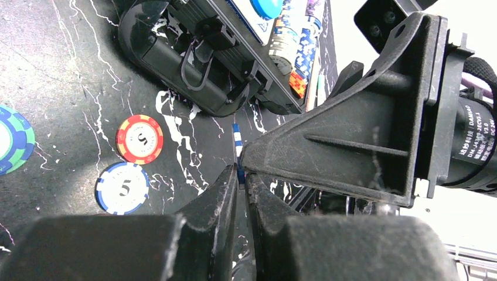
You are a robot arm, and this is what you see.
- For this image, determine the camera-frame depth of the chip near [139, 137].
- 201 mm
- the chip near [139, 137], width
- 39 mm
